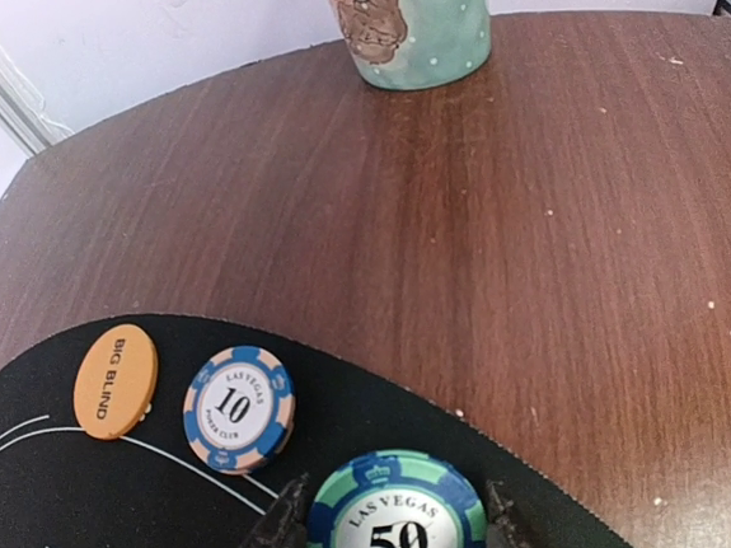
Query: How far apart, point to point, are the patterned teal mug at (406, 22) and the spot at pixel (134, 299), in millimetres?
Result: 174
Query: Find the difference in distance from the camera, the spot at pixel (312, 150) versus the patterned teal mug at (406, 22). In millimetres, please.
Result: 28
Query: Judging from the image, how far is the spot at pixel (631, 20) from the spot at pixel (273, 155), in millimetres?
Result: 224
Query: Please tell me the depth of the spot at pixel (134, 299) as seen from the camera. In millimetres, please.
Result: 178
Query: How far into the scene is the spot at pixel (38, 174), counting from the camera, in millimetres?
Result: 334
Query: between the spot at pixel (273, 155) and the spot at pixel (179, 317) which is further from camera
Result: spot at pixel (273, 155)
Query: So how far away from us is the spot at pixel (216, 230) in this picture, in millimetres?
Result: 184
